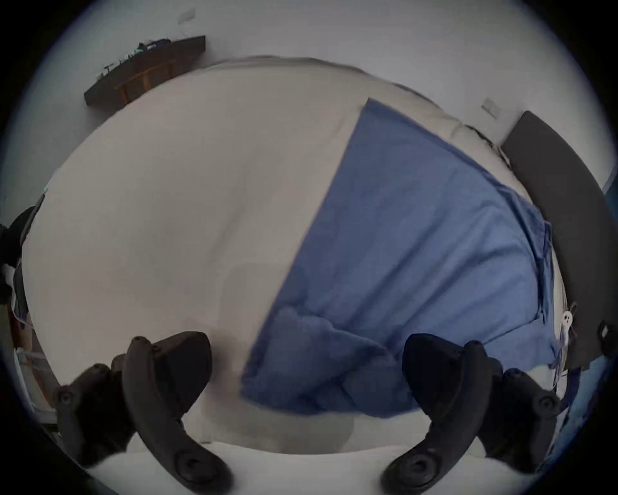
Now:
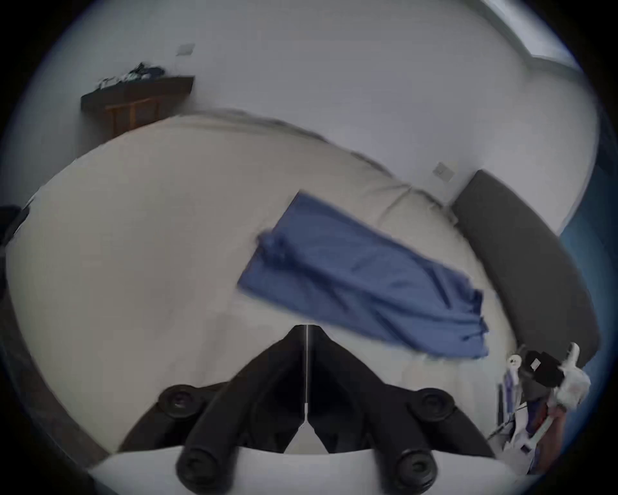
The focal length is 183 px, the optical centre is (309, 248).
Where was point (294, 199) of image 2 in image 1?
[366, 105]
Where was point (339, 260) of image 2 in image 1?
[433, 164]
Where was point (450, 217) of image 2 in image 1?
[502, 156]
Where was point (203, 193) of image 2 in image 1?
[258, 102]
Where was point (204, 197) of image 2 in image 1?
[261, 104]
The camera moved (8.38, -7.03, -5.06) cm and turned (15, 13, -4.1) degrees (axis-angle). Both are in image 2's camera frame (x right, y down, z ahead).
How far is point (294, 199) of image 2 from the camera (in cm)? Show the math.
Match in image 1: (366, 105)
Lens distortion: too large to triangulate
Depth by eye: about 39.4 cm
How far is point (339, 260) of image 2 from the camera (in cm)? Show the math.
Match in image 1: (433, 164)
Lens distortion: too large to triangulate
Depth by eye: about 32.7 cm
